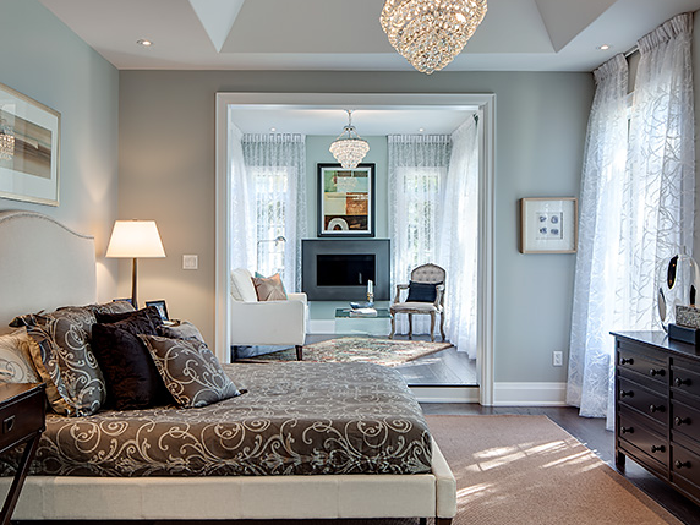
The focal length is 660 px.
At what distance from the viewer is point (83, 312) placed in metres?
3.34

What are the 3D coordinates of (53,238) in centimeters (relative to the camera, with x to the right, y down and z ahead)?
(-164, -14, 367)

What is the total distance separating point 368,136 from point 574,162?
14.1 ft

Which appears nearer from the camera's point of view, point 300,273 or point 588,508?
point 588,508

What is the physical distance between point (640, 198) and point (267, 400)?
2797 millimetres

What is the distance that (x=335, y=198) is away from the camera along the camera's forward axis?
29.8 ft

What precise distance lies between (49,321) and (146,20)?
75.9 inches

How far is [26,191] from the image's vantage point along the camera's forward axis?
11.3 feet

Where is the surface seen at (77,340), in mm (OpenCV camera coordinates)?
(-1211, 349, 2939)

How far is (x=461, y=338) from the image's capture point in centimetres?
745

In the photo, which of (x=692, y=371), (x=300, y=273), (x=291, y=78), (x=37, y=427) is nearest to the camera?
(x=37, y=427)

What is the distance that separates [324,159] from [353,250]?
4.25 ft

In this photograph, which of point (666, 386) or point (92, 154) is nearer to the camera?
point (666, 386)

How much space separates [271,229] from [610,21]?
5.70 meters

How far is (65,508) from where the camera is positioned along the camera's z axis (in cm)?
260

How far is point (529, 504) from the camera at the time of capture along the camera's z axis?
3141 millimetres

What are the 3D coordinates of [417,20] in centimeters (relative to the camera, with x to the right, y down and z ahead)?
(30, -106, 293)

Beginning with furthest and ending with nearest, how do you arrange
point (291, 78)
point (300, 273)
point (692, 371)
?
point (300, 273) > point (291, 78) > point (692, 371)

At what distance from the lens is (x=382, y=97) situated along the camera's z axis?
5.04 meters

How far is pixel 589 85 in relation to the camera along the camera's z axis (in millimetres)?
5127

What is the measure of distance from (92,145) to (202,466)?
106 inches

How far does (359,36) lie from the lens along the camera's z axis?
4.50 metres

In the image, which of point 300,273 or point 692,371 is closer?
point 692,371
